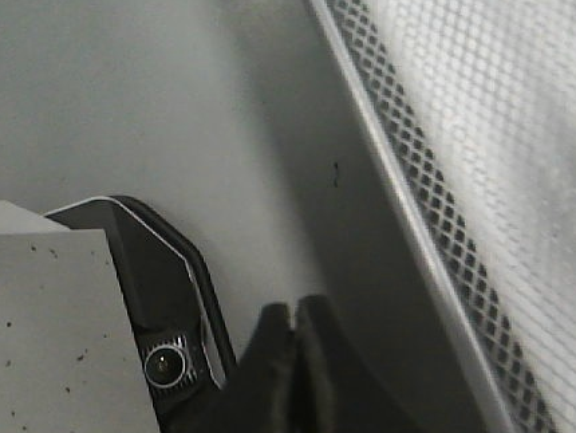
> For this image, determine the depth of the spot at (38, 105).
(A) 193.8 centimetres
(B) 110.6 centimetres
(B) 110.6 centimetres
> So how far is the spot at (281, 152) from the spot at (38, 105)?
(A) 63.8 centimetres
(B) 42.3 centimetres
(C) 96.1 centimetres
(B) 42.3 centimetres
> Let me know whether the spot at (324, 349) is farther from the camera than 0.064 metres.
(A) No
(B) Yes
(B) Yes
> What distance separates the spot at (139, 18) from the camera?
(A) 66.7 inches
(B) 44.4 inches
(B) 44.4 inches
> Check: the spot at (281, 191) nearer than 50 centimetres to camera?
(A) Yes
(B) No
(B) No
